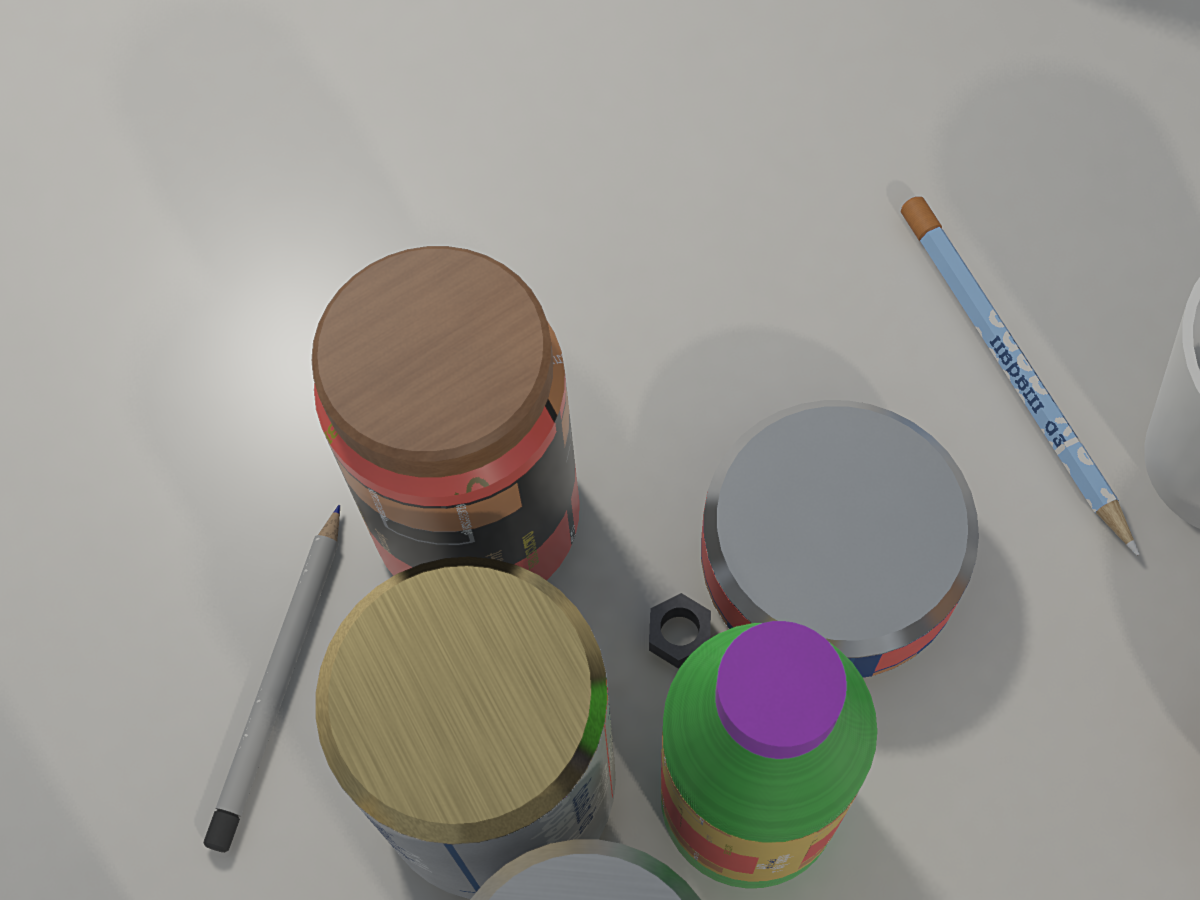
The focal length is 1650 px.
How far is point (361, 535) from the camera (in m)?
0.547
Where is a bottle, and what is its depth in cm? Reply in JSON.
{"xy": [763, 752], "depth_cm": 38.6}
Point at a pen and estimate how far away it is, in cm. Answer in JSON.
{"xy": [273, 688], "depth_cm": 51.9}
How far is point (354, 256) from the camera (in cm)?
58.8
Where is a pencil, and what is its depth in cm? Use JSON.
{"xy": [1017, 368], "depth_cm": 55.4}
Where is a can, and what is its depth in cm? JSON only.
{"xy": [841, 530], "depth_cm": 50.5}
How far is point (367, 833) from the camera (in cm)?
50.8
